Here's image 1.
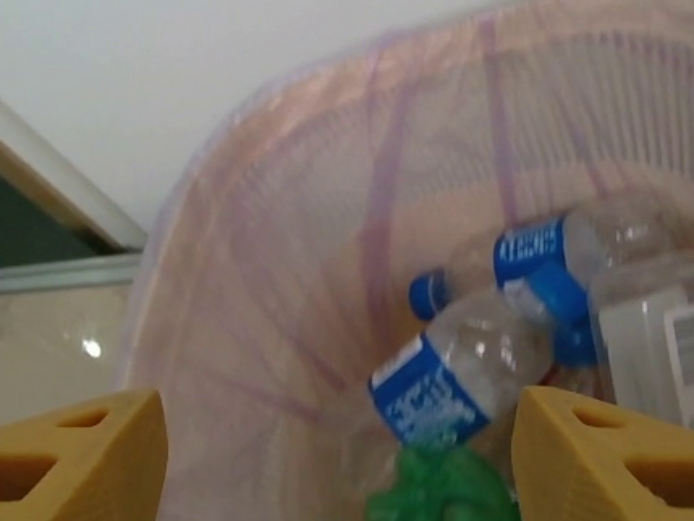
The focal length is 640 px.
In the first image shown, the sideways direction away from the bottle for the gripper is left.
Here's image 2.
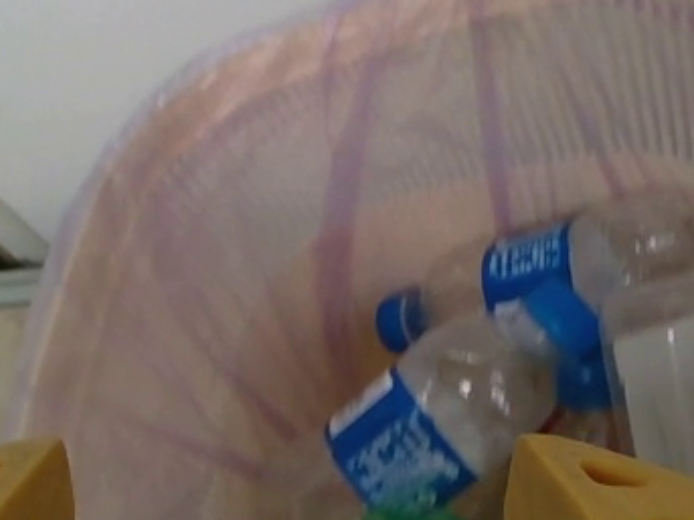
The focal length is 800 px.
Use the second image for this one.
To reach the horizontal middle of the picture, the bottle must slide left.
